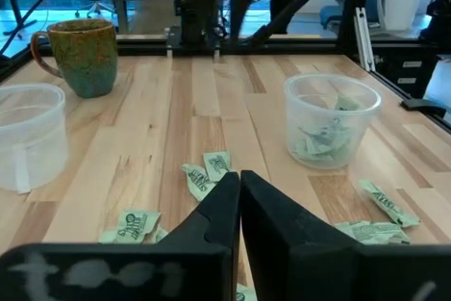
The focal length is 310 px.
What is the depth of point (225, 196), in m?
0.082
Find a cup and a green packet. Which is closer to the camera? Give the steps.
Cup: pixel (82, 37), depth ≈ 46.9 cm
Green packet: pixel (402, 218), depth ≈ 30.8 cm
Comparison: 30.8 < 46.9
Closer: green packet
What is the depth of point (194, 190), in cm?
33.7
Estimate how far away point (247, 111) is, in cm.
50.8
